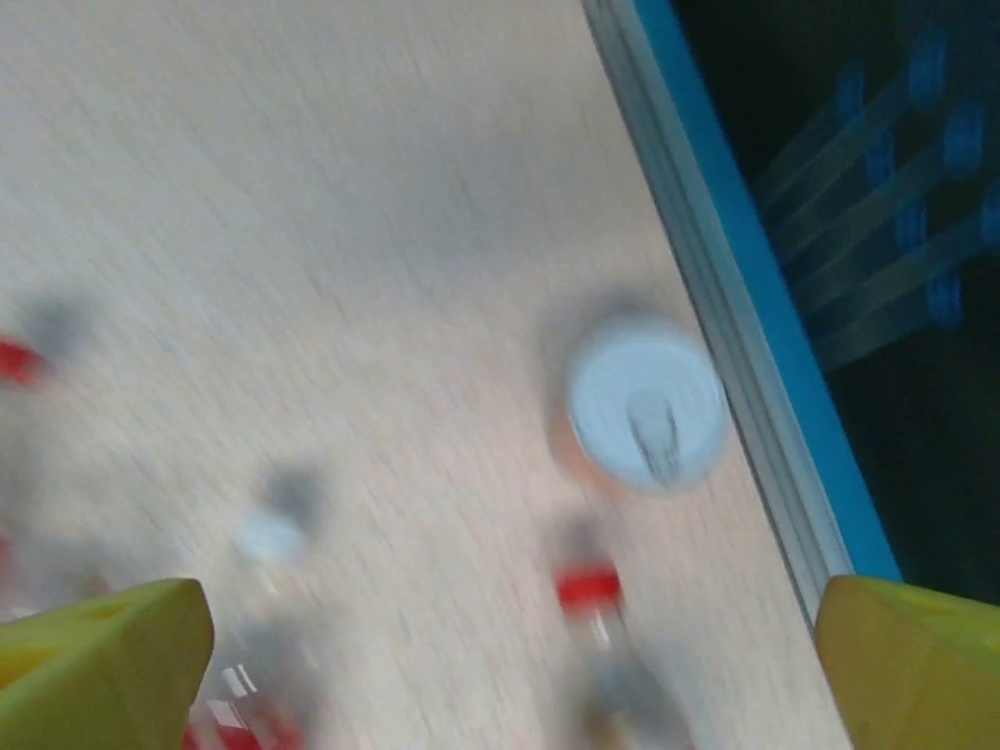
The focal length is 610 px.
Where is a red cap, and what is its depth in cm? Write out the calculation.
Position in the image: (591, 586)
Edge pixels: (558, 593), (618, 582)
Size in pixels = √((618 - 558)² + (593 - 582)²) = 61 px
Real size ≈ 2.9 cm
Depth = focal length · real size / size in pixels = 610 · 2.9 / 61 = 29.0 cm
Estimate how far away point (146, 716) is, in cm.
7.8
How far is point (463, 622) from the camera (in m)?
0.301
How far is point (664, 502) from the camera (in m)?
0.326
